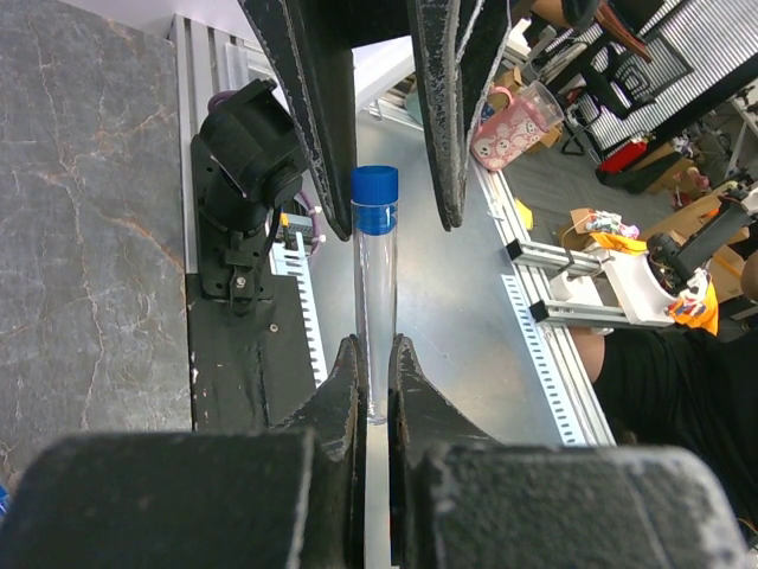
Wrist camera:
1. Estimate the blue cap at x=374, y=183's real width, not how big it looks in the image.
12 millimetres.
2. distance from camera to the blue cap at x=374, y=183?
119 millimetres.
